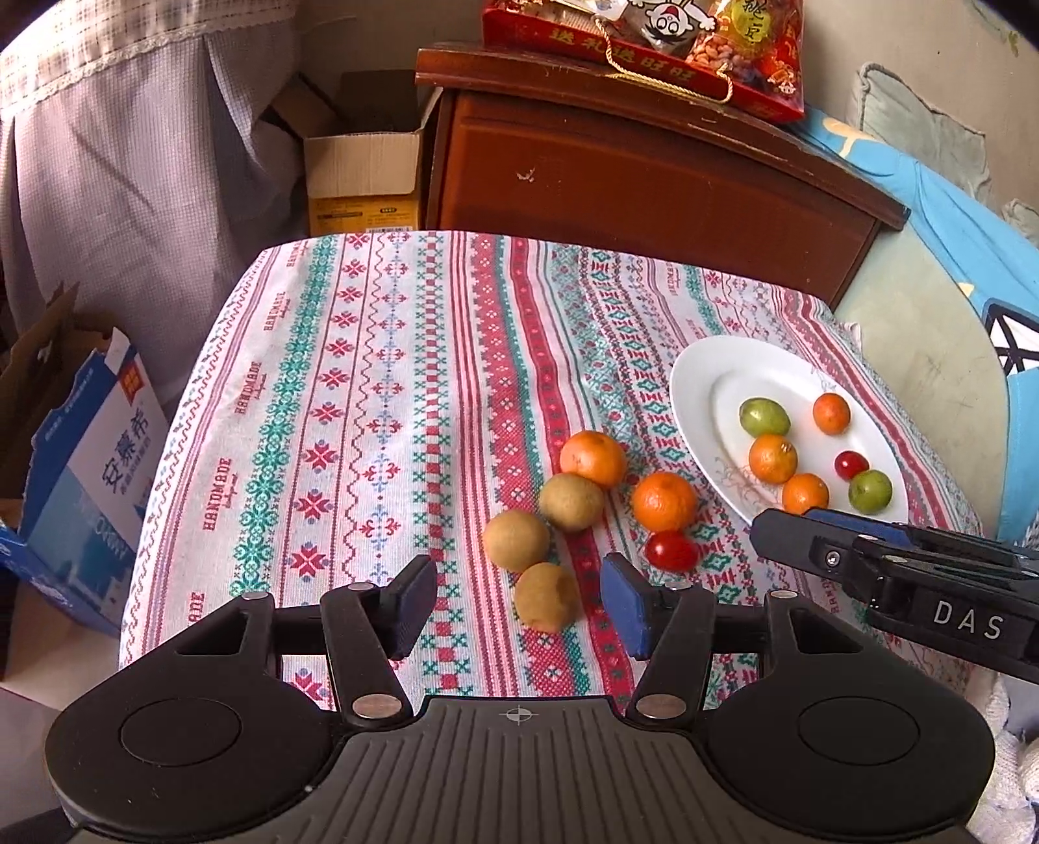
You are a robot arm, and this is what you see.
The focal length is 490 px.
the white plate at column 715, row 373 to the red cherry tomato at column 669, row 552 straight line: 16.1 cm
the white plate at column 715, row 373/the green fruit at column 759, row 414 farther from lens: the white plate
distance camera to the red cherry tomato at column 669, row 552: 21.6 cm
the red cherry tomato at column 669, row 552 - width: 1.9 cm
